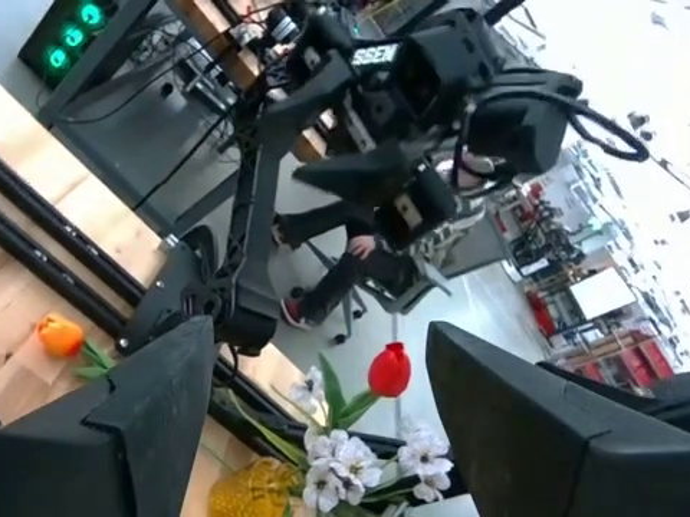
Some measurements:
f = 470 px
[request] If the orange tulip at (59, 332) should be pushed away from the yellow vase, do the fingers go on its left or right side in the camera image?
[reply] Right.
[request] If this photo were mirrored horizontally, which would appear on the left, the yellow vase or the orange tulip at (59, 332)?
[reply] The yellow vase.
